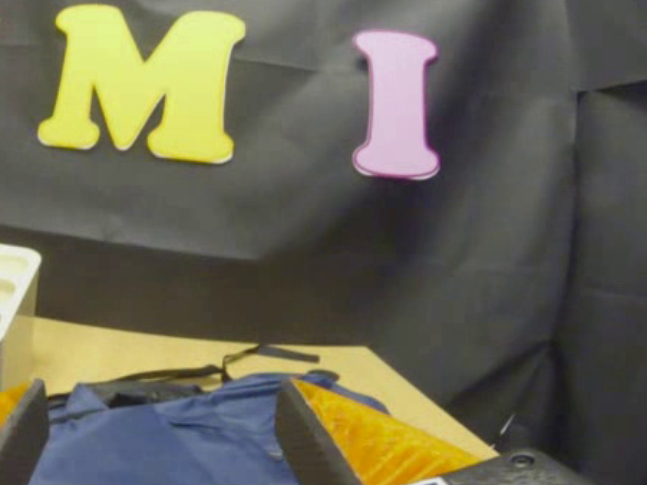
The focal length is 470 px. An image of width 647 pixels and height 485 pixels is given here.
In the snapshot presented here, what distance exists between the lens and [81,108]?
2.315 feet

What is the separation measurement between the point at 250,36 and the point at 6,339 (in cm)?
69.0

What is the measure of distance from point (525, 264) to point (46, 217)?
2.909 feet

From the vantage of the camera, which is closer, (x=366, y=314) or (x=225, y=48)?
(x=225, y=48)

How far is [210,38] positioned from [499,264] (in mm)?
706

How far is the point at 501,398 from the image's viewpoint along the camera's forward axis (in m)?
0.892

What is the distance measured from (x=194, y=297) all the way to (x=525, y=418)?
2.458ft

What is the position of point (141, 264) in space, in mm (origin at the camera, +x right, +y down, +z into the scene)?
(-303, 43, 750)

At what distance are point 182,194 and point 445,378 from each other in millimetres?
637

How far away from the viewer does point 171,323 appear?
31.04 inches

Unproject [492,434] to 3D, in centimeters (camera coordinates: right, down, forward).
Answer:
(40.6, 45.6, 90.3)

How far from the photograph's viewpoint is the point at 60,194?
707mm

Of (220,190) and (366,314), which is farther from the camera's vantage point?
(366,314)

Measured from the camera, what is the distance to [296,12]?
77.9cm

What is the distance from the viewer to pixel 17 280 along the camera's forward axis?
0.426 m

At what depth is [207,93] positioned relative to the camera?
750 millimetres

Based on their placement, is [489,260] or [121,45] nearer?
[121,45]

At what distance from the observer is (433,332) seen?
879 millimetres

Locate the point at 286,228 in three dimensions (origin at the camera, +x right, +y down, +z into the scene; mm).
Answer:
(-61, -27, 789)

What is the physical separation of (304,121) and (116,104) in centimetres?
32.8

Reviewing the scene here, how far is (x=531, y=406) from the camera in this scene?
86.5 cm
